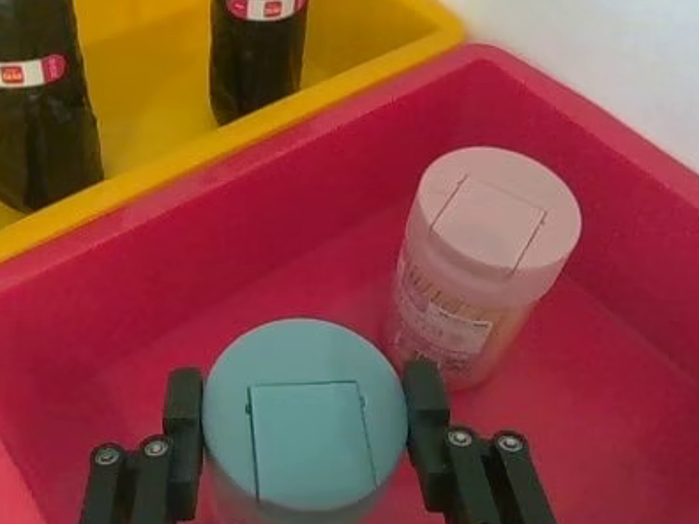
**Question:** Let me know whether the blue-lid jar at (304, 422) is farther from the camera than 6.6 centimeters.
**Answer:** Yep.

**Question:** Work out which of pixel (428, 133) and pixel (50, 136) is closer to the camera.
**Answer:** pixel (50, 136)

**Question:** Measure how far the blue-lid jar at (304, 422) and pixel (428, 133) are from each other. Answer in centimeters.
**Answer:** 16.5

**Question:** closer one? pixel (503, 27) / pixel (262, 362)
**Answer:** pixel (262, 362)

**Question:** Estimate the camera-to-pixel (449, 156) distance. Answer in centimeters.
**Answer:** 22.2

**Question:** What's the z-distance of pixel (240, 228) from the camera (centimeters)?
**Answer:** 24.4

